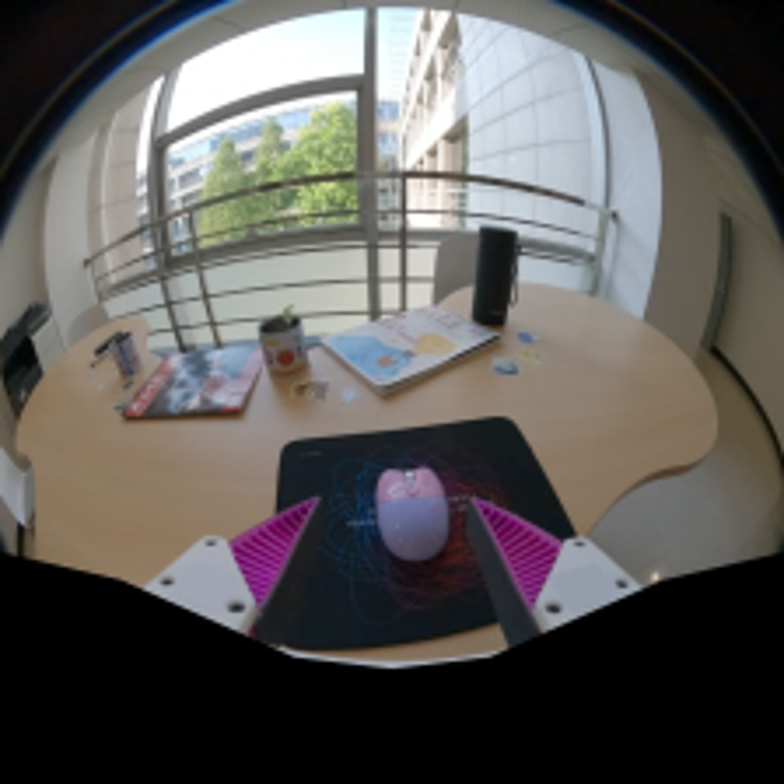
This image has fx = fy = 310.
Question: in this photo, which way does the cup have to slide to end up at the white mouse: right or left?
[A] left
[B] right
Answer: [B]

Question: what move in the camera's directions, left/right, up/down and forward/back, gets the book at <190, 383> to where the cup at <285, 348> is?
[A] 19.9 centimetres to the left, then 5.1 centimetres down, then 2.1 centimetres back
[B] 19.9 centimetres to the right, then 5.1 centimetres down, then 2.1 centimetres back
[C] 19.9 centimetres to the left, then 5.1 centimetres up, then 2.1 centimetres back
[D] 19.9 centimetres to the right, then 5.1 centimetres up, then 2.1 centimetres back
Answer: [D]

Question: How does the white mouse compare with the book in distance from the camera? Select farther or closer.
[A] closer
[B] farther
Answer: [A]

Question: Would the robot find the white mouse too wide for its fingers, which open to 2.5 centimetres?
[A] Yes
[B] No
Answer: [A]

